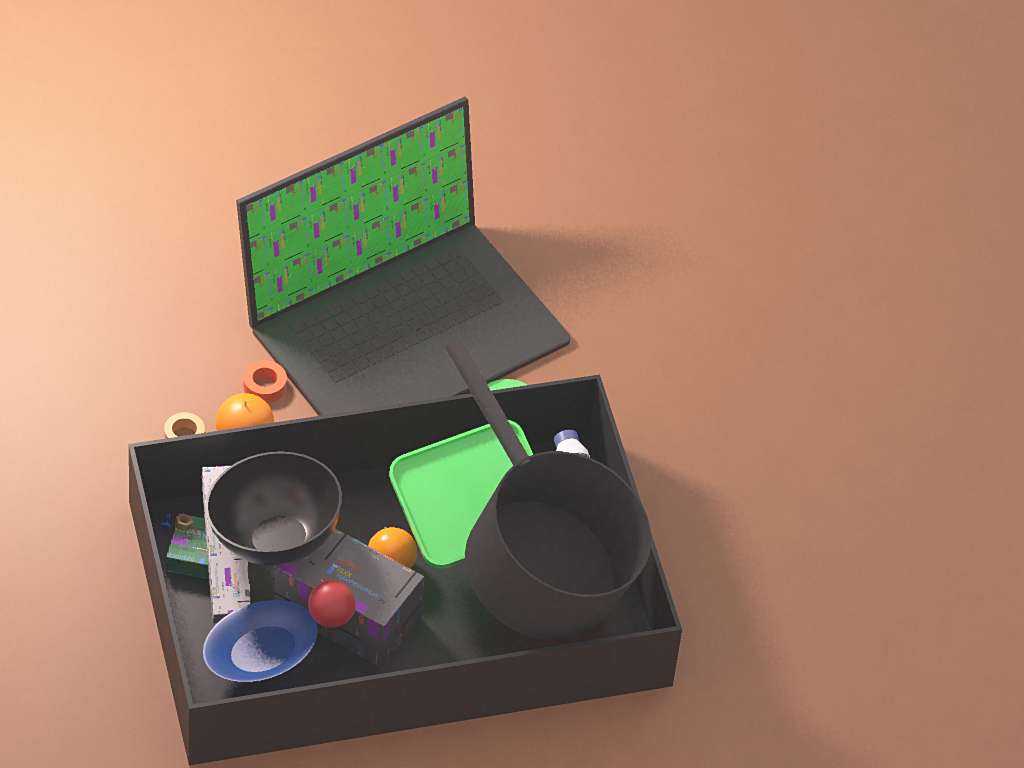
The photo places the plate near (260, 640) at a depth of 4.92 m.
The photo places the pot near (551, 533) at a depth of 4.98 m.
The photo places the ball near (331, 603) at a depth of 4.86 m.
The photo places the surface at (638, 669) at a depth of 4.94 m.
